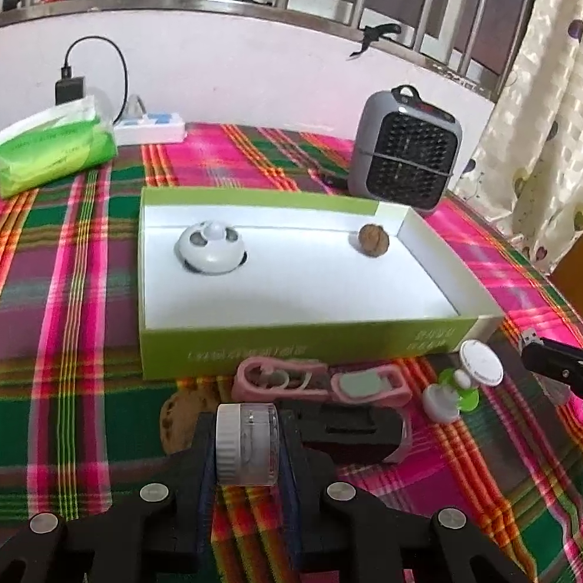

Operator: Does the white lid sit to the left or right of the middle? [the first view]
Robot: Right.
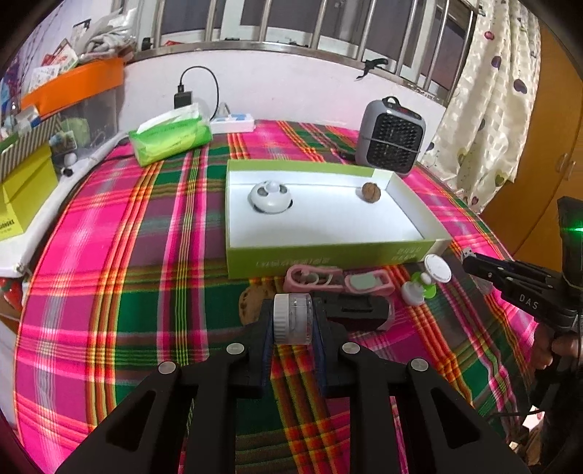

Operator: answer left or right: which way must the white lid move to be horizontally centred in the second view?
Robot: Left.
